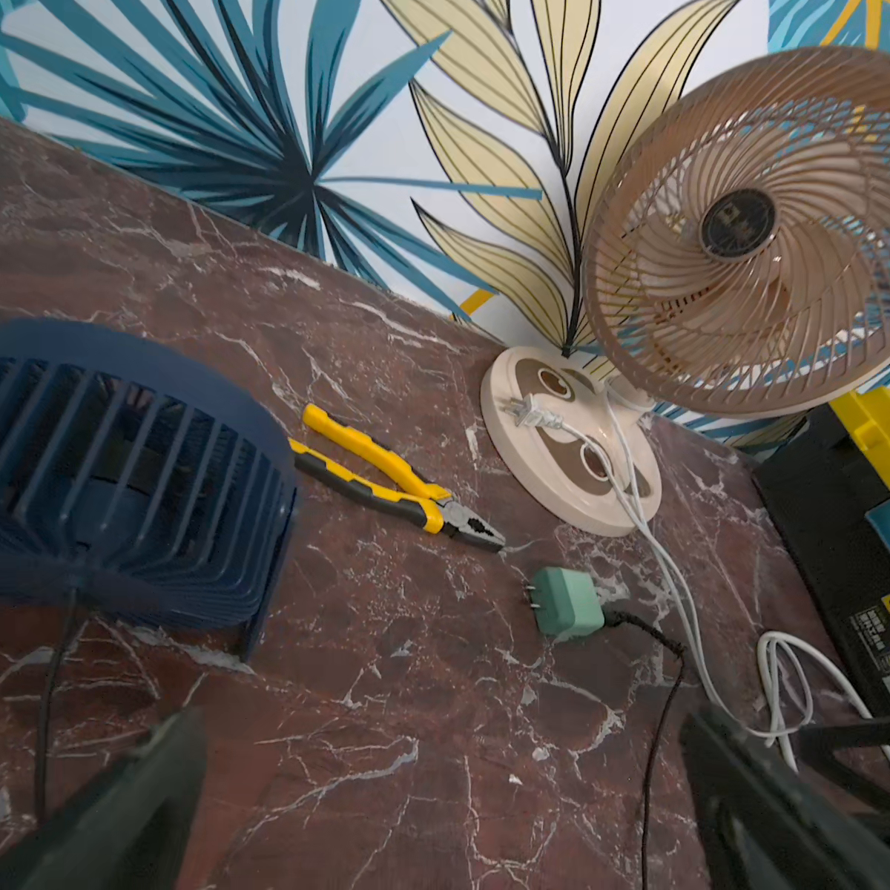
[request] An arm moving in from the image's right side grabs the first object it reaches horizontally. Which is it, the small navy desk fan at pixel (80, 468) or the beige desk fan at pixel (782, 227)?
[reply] the beige desk fan
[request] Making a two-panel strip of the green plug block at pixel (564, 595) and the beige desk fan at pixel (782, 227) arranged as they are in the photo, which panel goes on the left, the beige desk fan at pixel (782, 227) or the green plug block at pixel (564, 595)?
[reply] the green plug block
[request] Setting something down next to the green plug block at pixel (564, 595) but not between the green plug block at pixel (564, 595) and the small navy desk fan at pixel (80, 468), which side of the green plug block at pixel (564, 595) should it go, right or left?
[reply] right
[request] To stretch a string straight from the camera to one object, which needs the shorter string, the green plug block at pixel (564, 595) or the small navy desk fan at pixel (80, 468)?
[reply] the small navy desk fan
